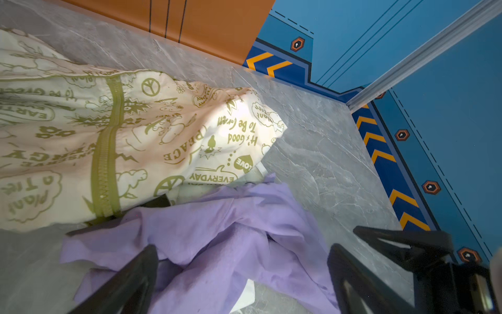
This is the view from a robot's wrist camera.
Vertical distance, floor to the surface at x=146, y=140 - 138 mm
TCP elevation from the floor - 238 mm
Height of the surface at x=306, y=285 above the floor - 59 mm
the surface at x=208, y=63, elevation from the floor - 0 mm
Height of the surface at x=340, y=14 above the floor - 223 mm
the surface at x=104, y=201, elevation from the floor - 156 mm
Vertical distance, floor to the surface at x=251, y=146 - 145 mm
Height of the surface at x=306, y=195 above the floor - 0 mm
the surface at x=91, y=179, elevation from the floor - 158 mm
